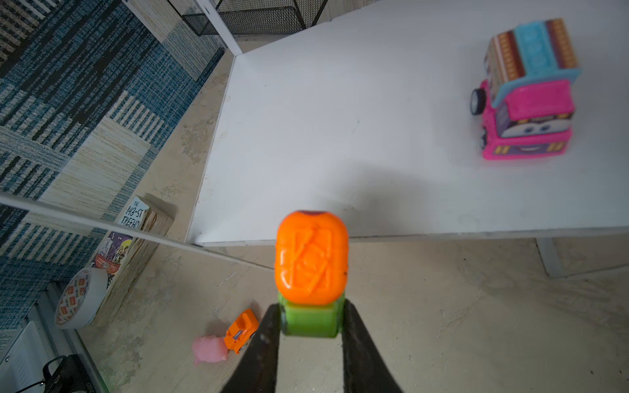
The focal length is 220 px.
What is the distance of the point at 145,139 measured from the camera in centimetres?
57.6

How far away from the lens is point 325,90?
0.18m

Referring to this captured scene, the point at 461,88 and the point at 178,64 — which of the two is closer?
the point at 461,88

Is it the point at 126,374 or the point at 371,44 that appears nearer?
the point at 371,44

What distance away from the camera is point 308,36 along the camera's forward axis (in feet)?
0.70

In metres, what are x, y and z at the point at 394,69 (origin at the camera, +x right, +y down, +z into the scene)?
(0.060, -0.083, 0.158)

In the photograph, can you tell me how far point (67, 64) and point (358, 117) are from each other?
61.5 cm

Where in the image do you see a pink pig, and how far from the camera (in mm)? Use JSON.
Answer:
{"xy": [207, 349], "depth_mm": 275}

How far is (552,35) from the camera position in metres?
0.09

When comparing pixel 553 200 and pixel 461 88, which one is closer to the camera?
pixel 553 200

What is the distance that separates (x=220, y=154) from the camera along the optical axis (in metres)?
0.19

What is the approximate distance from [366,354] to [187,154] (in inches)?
21.01

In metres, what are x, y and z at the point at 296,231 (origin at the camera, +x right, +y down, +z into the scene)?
(-0.005, 0.012, 0.074)

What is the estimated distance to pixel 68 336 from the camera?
0.41m

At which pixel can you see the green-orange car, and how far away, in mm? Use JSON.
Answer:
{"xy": [311, 265], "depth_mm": 72}

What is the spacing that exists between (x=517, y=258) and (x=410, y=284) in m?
0.10

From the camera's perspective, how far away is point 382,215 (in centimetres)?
12.2

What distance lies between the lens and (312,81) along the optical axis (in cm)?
18.6

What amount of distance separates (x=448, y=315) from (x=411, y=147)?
18.7 centimetres
